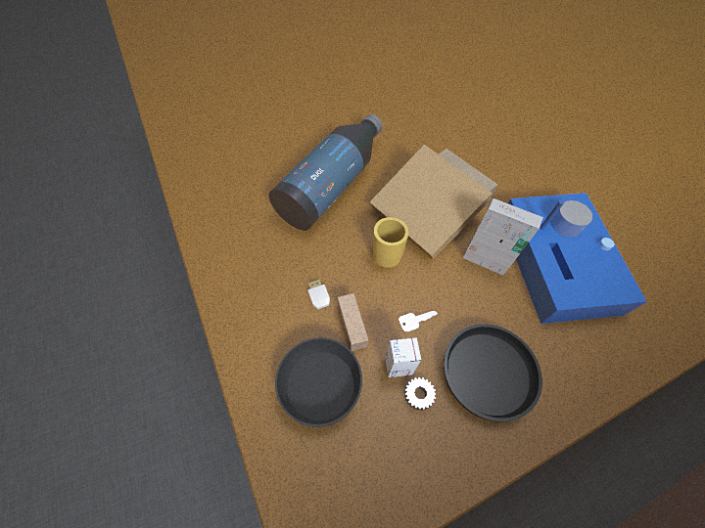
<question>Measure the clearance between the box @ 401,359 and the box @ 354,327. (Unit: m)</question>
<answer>0.022</answer>
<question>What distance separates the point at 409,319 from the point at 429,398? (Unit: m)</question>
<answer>0.088</answer>
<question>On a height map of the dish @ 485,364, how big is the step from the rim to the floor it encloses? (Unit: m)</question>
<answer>0.013</answer>
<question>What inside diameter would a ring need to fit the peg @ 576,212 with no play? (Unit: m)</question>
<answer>0.036</answer>
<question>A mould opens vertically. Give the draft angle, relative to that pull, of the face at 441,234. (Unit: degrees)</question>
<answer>66</answer>
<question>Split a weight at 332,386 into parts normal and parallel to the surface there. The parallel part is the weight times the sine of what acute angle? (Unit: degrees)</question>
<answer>0</answer>
